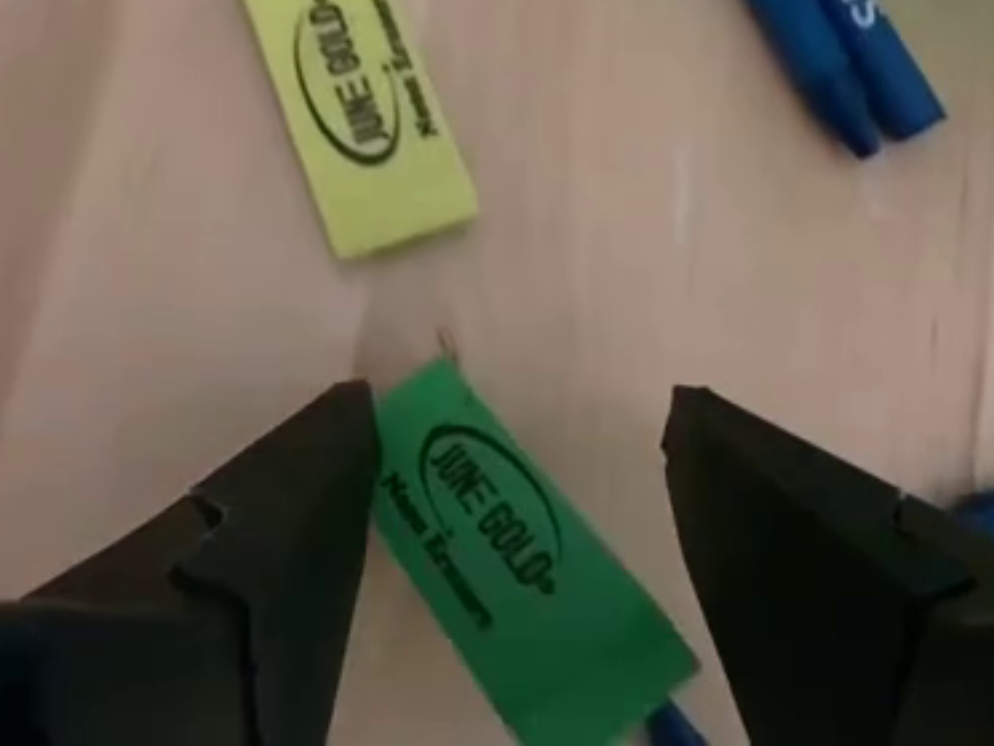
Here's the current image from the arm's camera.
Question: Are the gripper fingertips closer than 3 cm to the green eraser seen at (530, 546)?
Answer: yes

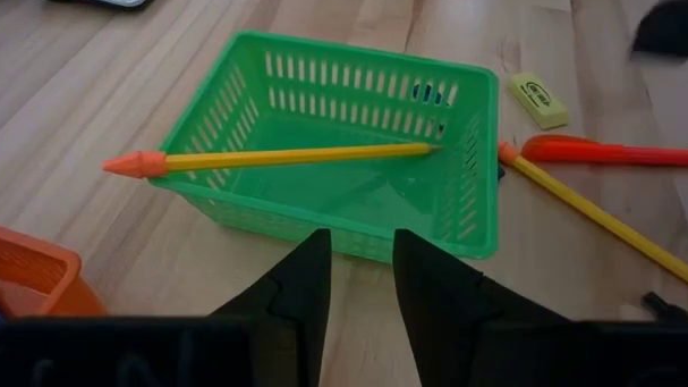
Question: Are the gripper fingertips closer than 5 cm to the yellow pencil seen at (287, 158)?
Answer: no

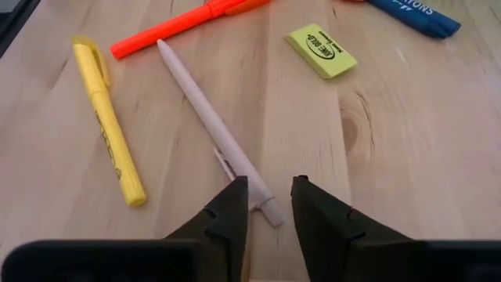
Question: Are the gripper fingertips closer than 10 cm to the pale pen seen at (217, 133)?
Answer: yes

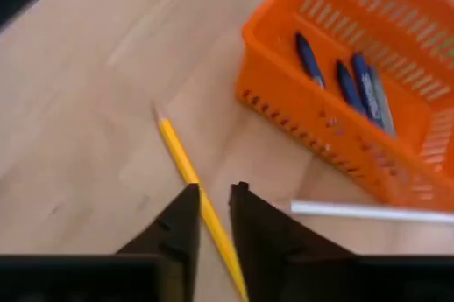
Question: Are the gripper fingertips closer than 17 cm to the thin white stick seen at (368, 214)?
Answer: yes

